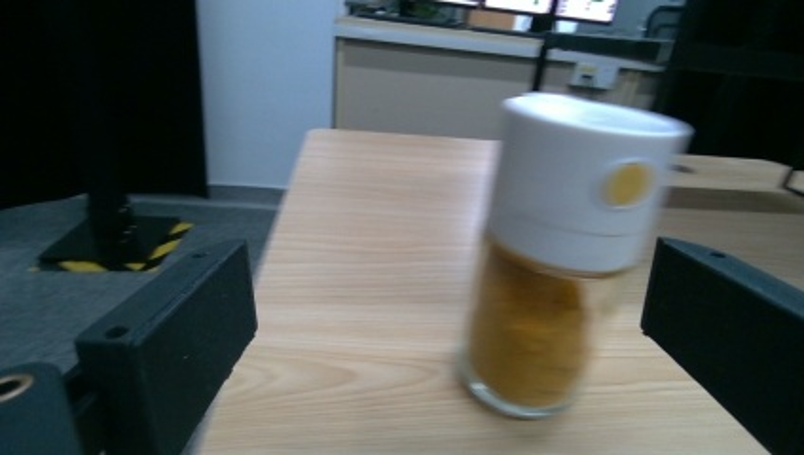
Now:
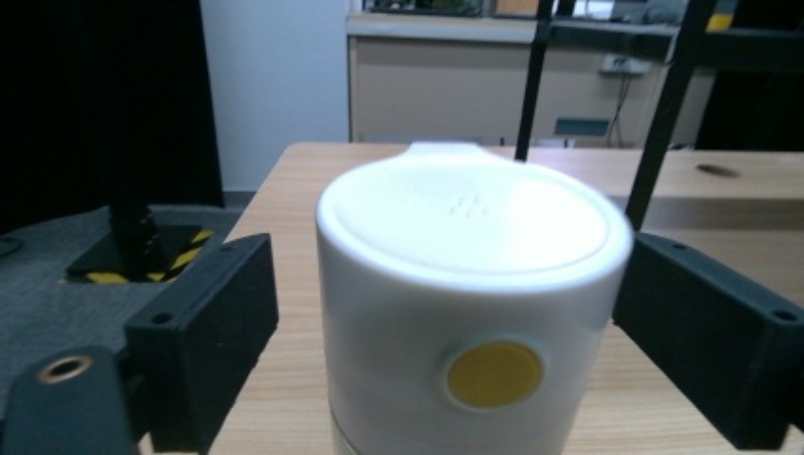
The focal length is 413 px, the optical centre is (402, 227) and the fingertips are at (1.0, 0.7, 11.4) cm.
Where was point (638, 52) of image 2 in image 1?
[638, 56]
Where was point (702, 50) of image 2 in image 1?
[691, 54]
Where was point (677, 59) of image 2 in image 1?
[673, 60]
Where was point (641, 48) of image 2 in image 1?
[641, 53]
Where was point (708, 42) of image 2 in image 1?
[694, 49]
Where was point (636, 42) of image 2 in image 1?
[636, 48]
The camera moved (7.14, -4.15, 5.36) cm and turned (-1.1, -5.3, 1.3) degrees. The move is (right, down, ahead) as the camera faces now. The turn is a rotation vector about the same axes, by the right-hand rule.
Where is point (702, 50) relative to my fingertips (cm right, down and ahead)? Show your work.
Match in image 1: (691, 54)
Lens distortion: small
Corrected for the turn = (691, 54) rotated by (1.1, 5.3, -1.3) degrees = (750, 24)
Shift in x = 750 − 702 = 48 px
Pixels from centre = 750 − 402 = 348 px
Depth = (focal length × move right − pixels from centre × move ahead) / shift = (413 × 7.14 − 348 × 5.36) / 48 = (2948.82 − 1865.28) / 48 = 1083.54 / 48 = 22.6 cm
Right of the camera ≈ 16.6 cm
Down from the camera ≈ -9.8 cm
Offset = (right, down, depth) − fingertips = (16.6, -9.8, 22.6) − (1.0, 0.7, 11.4) = (15.6, -10.5, 11.2) cm
If I closed now, would that point be between the fingertips? no
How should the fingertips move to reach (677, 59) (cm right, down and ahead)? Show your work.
Match in image 1: (673, 60)
Lens distortion: small
Corrected for the turn = (673, 60) rotated by (1.1, 5.3, -1.3) degrees = (730, 32)
Shift in x = 730 − 677 = 53 px
Pixels from centre = 730 − 402 = 328 px
Depth = (focal length × move right − pixels from centre × move ahead) / shift = (413 × 7.14 − 328 × 5.36) / 53 = (2948.82 − 1758.08) / 53 = 1190.74 / 53 = 22.5 cm
Right of the camera ≈ 15.2 cm
Down from the camera ≈ -9.3 cm
Offset = (right, down, depth) − fingertips = (15.2, -9.3, 22.5) − (1.0, 0.7, 11.4) = (14.2, -10.0, 11.1) cm
If I closed now, would that point be between the fingertips? no
